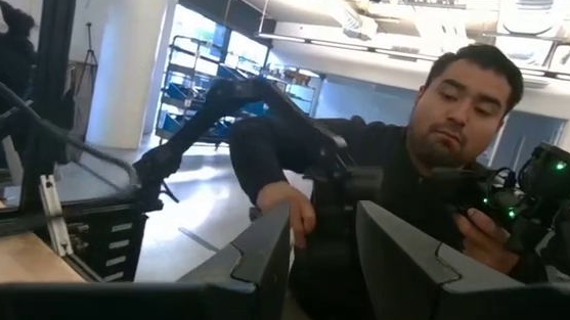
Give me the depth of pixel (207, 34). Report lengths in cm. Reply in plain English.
In camera coordinates, pixel (207, 34) has a depth of 503 cm.

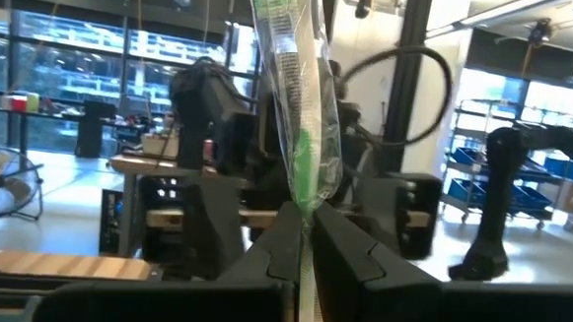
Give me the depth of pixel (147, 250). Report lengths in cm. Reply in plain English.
In camera coordinates, pixel (147, 250) has a depth of 18 cm.

